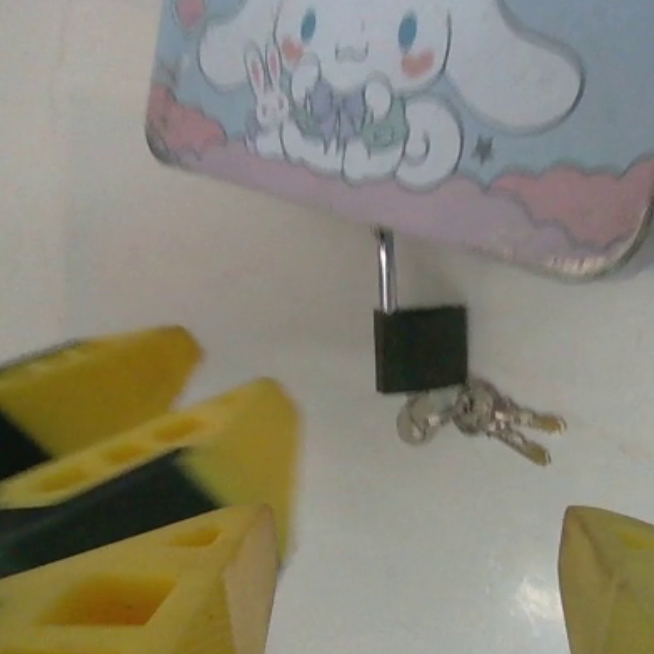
Q1. how much to nudge the hand left or right for the pale blue cartoon-printed tin seen at 529,85
I need it in mm.
A1. Right: 23 millimeters

Q2. What's the z-distance of the pale blue cartoon-printed tin seen at 529,85 from the camera (mm)?
A2. 134 millimeters

